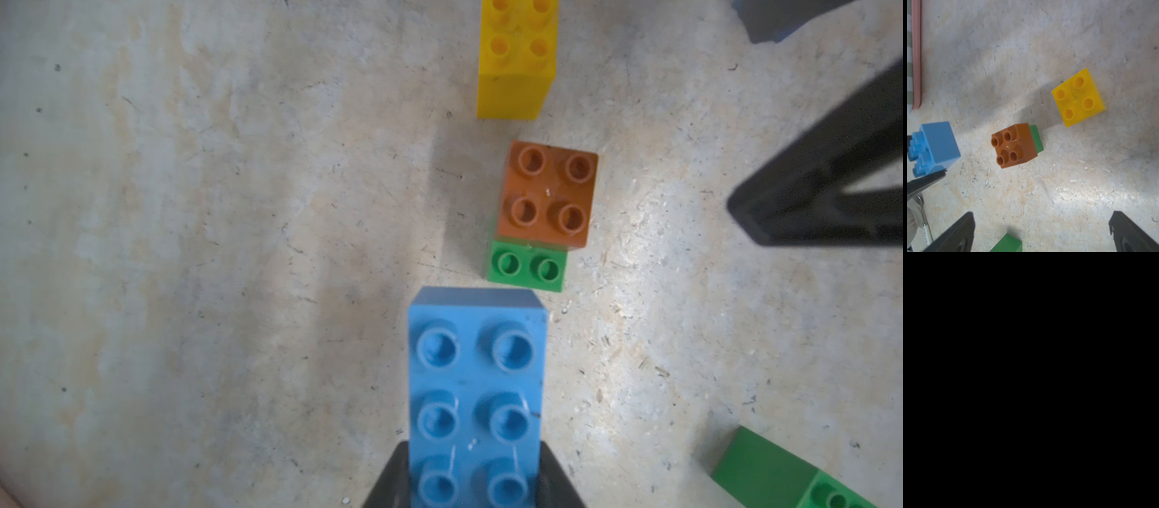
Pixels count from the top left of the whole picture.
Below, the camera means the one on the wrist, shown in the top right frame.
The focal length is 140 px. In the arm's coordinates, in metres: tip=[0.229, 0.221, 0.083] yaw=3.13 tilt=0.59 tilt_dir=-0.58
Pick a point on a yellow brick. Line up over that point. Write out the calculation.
Yellow brick: pixel (1079, 97)
Where the gripper would land: (1078, 173)
Error right in the picture ≈ 0.010 m
Error up in the picture ≈ 0.074 m
Picture right, in the arm's axes = (cos(yaw), sin(yaw)) = (cos(3.13), sin(3.13)) = (-1.000, 0.012)
Picture up, in the arm's axes = (-sin(yaw), cos(yaw)) = (-0.012, -1.000)
Move = error right × picture right + error up × picture up = 0.010 × (-1.000, 0.012) + 0.074 × (-0.012, -1.000) = (-0.011, -0.074) m
New position = tip + move = (0.229, 0.221) + (-0.011, -0.074) = (0.218, 0.147) m
Length of the move = √((-0.011)² + (-0.074)²) = 0.075 m
Lined up before moving (within 0.02 m)? 0.075 ≥ 0.02, so no
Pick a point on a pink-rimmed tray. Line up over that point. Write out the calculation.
Pink-rimmed tray: pixel (916, 54)
Where the gripper would land: (1078, 173)
Error right in the picture ≈ -0.308 m
Error up in the picture ≈ 0.159 m
Picture right, in the arm's axes = (cos(yaw), sin(yaw)) = (cos(3.13), sin(3.13)) = (-1.000, 0.012)
Picture up, in the arm's axes = (-sin(yaw), cos(yaw)) = (-0.012, -1.000)
Move = error right × picture right + error up × picture up = -0.308 × (-1.000, 0.012) + 0.159 × (-0.012, -1.000) = (0.306, -0.163) m
New position = tip + move = (0.229, 0.221) + (0.306, -0.163) = (0.535, 0.058) m
Length of the move = √(0.306² + (-0.163)²) = 0.347 m
Lined up before moving (within 0.02 m)? 0.347 ≥ 0.02, so no
